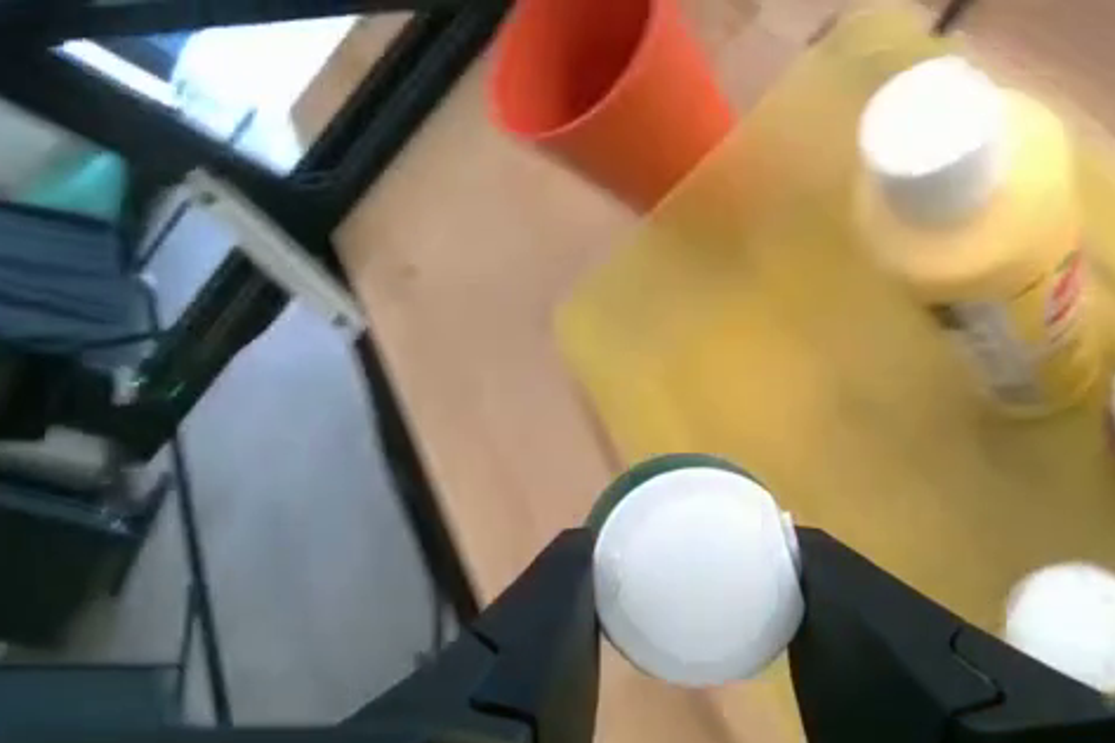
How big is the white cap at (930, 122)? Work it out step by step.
Actual size ≈ 3.4 cm
Opposite edges: (904, 71), (974, 210)
Size in pixels = √((974 − 904)² + (210 − 71)²) = 156 px
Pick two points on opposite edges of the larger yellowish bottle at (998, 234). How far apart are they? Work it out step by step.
Actual size ≈ 4.8 cm
Opposite edges: (874, 252), (1079, 223)
Size in pixels = √((1079 − 874)² + (252 − 223)²) = 207 px
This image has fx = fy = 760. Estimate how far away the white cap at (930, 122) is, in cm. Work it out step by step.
Depth = focal length × actual size ÷ size in pixels = 760 × 3.4 ÷ 156 = 16.6 cm
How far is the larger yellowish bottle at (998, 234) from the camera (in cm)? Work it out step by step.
Depth = focal length × actual size ÷ size in pixels = 760 × 4.8 ÷ 207 = 17.6 cm
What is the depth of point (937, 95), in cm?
16.0
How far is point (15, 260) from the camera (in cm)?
259.8
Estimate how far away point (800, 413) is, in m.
0.34
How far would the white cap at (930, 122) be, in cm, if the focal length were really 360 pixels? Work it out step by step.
Depth = focal length × actual size ÷ size in pixels = 360 × 3.4 ÷ 156 = 7.8 cm
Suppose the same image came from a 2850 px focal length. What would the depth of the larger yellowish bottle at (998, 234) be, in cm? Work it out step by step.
Depth = focal length × actual size ÷ size in pixels = 2850 × 4.8 ÷ 207 = 66.1 cm
